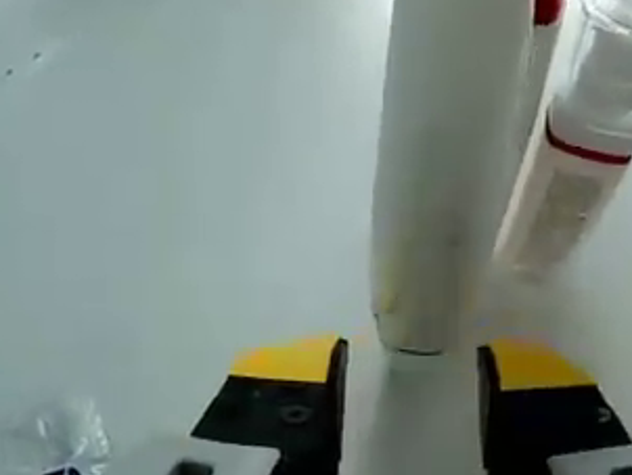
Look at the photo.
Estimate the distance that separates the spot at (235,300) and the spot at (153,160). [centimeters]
10.7 cm.

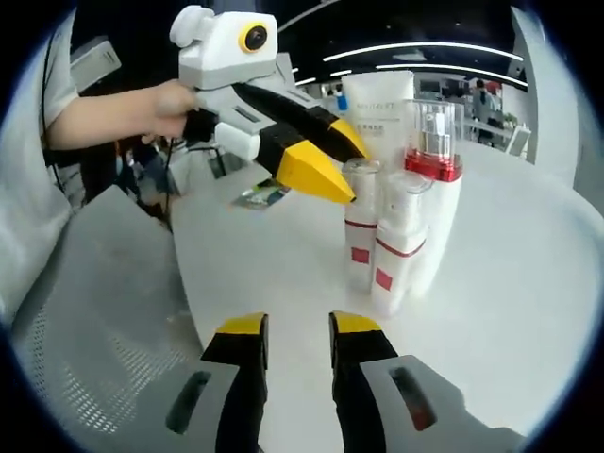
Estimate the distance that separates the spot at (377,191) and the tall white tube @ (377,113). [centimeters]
6.4 cm.

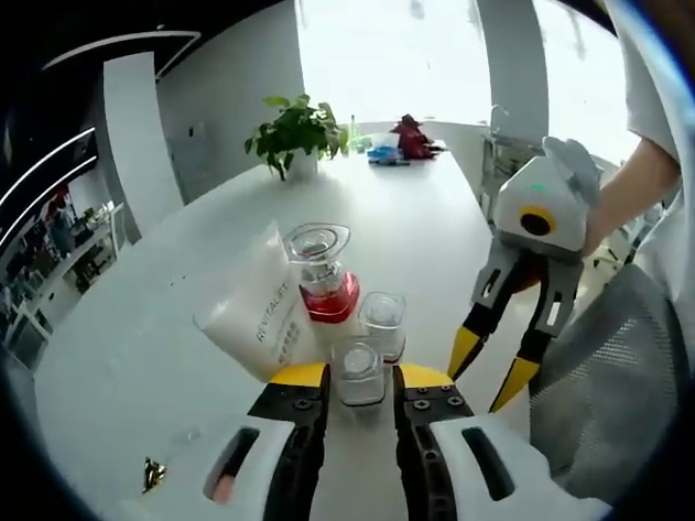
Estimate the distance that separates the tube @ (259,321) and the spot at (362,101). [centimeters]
240.1 cm.

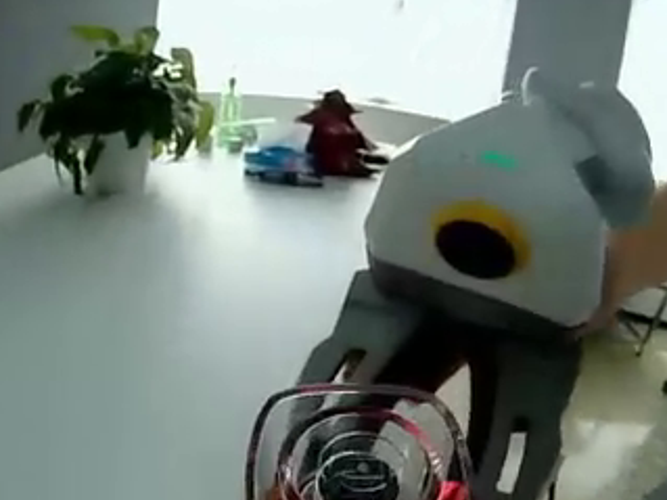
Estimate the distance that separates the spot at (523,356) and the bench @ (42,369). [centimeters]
37.6 cm.

